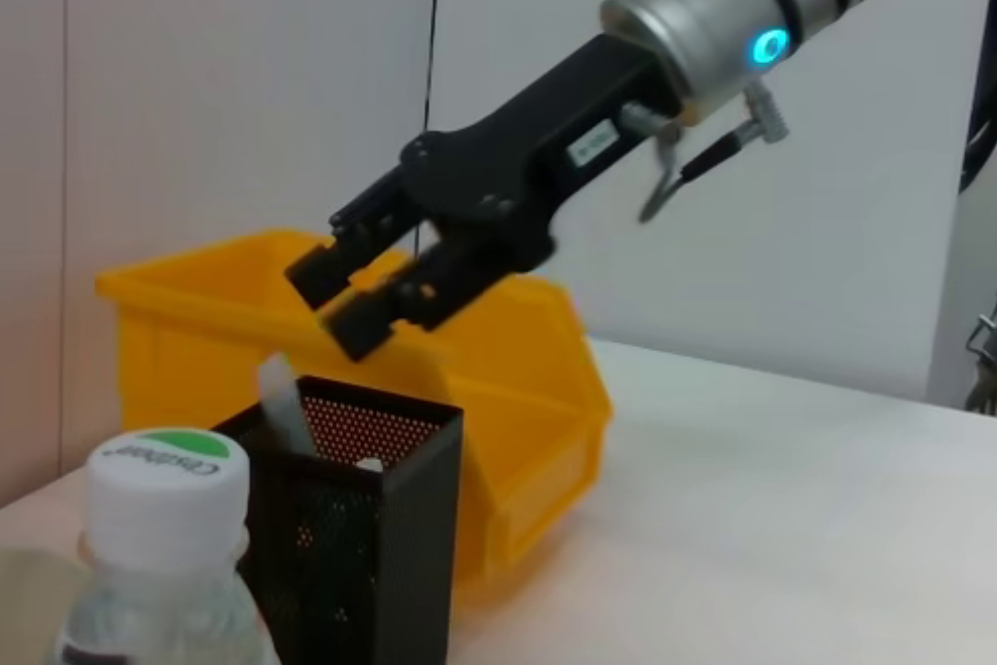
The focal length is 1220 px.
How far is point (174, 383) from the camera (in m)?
0.570
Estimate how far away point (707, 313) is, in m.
0.938
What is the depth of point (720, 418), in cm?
79.4
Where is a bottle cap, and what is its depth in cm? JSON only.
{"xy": [168, 486], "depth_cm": 23.0}
